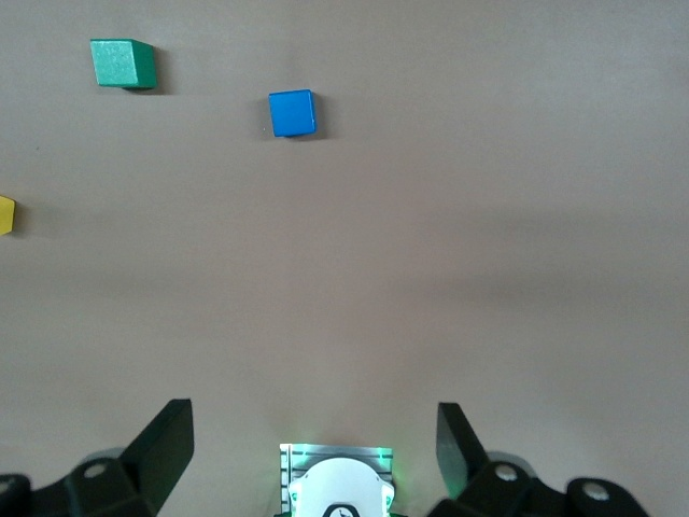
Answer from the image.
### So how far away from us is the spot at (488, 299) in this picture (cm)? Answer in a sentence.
From where the picture was taken, the spot at (488, 299) is about 62.4 cm away.

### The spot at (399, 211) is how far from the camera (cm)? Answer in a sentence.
By my estimate, the spot at (399, 211) is 58.1 cm from the camera.

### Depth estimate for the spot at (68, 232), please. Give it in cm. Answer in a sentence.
Seen from the camera, the spot at (68, 232) lies at a depth of 59.5 cm.

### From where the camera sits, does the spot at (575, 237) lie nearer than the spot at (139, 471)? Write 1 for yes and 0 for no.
0

